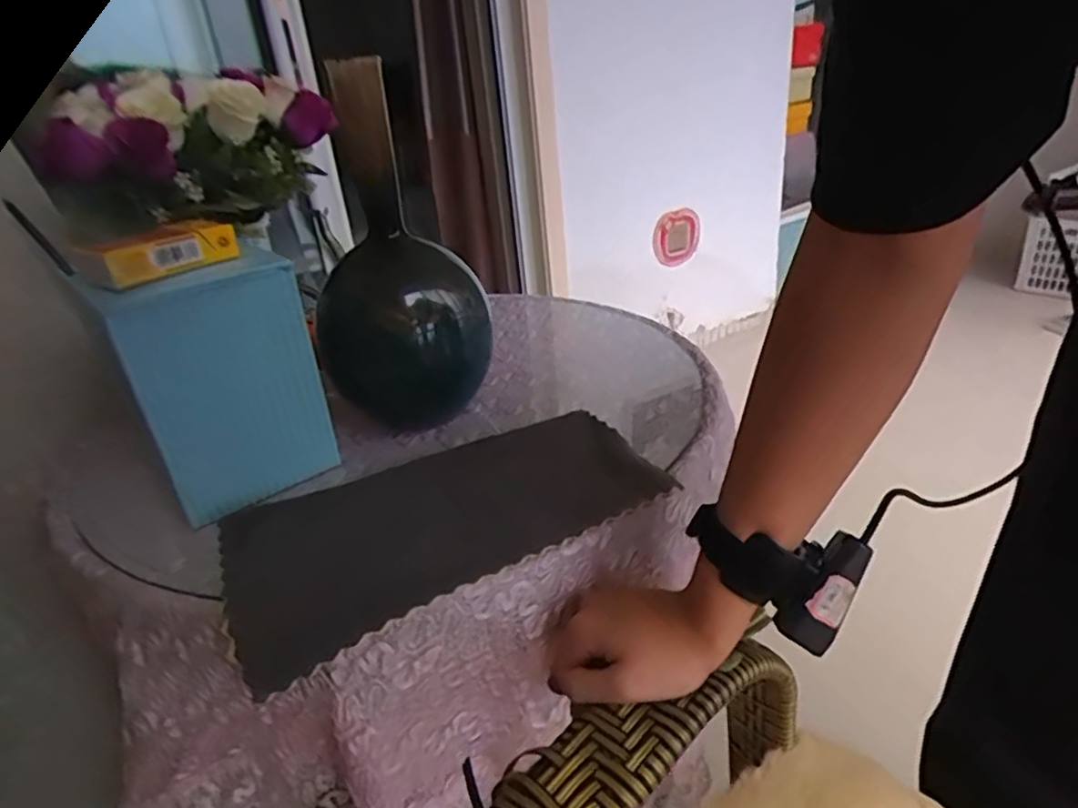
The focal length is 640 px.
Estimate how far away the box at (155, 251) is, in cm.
44.5
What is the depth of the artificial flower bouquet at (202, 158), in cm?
60.9
